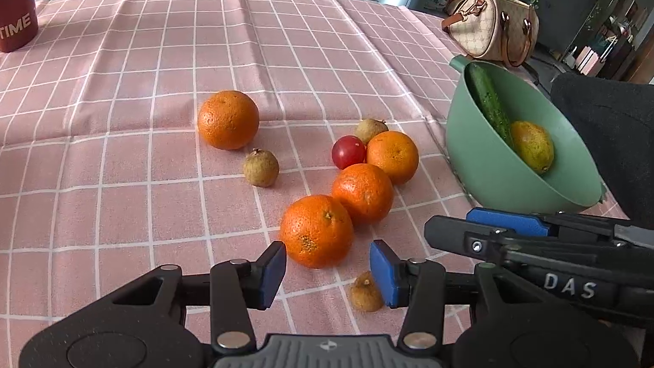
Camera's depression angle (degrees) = 51
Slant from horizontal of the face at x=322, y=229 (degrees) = 31
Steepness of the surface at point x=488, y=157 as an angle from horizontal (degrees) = 75
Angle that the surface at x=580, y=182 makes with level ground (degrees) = 79
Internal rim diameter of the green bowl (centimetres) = 19
